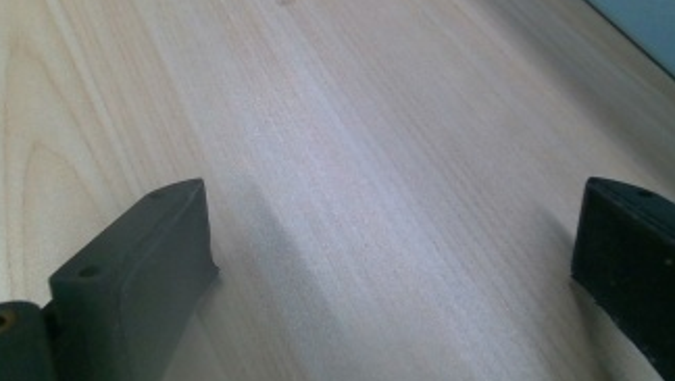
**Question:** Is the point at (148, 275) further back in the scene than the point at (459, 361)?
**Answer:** no

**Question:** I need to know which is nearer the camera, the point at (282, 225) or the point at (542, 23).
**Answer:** the point at (282, 225)

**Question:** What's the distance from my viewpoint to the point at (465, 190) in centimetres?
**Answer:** approx. 10.9 cm

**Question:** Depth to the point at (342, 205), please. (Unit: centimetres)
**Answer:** approx. 10.9 cm

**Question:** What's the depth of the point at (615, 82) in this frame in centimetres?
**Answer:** approx. 12.2 cm

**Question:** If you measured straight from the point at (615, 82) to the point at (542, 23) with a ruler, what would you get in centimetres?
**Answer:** approx. 2.8 cm

